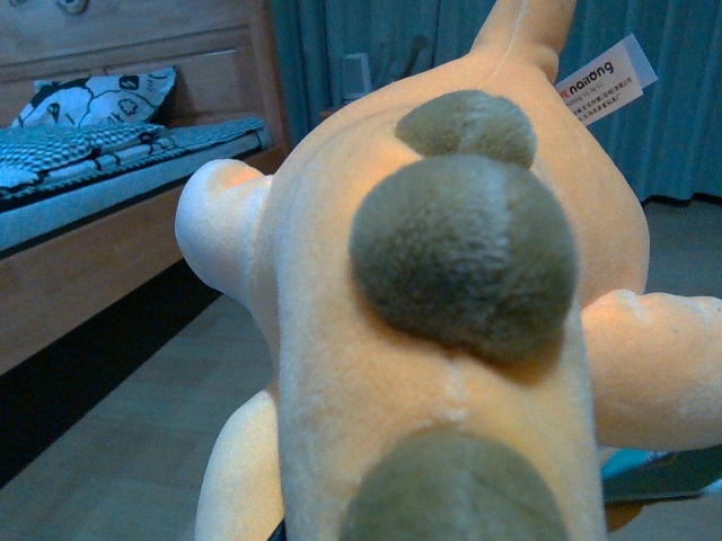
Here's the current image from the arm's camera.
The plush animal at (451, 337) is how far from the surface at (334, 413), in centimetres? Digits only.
2.2
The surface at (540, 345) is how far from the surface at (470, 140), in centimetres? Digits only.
3.4
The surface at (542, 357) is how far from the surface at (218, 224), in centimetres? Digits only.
9.8
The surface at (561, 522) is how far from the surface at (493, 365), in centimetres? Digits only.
2.3
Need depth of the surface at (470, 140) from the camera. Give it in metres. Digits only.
0.072
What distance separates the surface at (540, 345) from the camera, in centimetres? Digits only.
6.8
